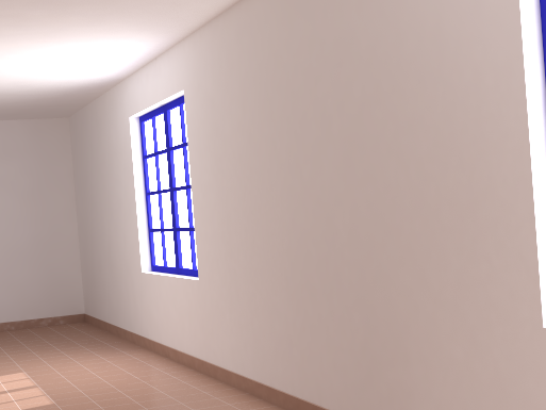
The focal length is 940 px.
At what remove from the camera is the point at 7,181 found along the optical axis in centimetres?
1113

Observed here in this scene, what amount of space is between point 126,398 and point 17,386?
1265mm

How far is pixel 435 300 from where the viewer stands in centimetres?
403

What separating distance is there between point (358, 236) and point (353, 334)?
0.51 m

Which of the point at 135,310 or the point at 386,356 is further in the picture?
the point at 135,310

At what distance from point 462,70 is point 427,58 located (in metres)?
0.26

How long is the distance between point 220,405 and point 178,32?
8.62 ft

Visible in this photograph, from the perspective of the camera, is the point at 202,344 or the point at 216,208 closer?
the point at 216,208

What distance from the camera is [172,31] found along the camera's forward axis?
664 cm

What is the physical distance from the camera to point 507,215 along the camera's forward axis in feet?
11.6

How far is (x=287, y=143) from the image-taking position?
5347 mm

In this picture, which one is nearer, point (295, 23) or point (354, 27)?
point (354, 27)

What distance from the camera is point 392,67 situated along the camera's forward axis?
423cm

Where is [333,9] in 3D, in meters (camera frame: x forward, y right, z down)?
(4.71, 0.30, -0.97)

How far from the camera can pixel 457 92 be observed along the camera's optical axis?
3779 millimetres

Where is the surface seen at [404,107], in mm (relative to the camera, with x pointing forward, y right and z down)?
(4150, 572, -425)

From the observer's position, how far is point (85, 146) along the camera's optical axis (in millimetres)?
10606

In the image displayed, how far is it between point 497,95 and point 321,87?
4.87 ft

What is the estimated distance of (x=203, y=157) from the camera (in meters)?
6.75

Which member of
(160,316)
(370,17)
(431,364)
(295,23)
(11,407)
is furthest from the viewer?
(160,316)

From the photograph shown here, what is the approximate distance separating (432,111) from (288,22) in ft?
4.98

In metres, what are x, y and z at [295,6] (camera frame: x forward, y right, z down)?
(5.13, 0.12, -1.07)

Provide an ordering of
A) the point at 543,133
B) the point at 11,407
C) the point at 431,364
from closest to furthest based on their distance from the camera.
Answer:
the point at 543,133, the point at 431,364, the point at 11,407
